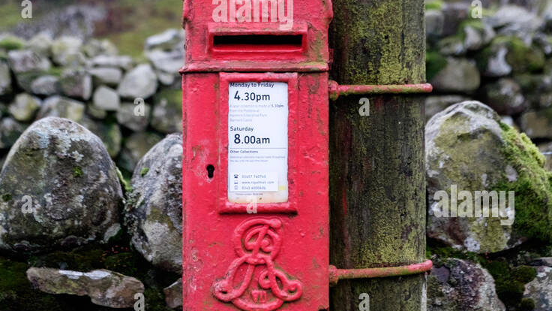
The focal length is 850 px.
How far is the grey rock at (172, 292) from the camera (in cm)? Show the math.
Edge pixels: (179, 278), (180, 310)
Real size ≈ 11.0 cm
Size in pixels = √((180 − 179)² + (310 − 278)²) = 32 px
Distance = focal length × real size ÷ size in pixels = 850 × 11.0 ÷ 32 = 292.2 cm
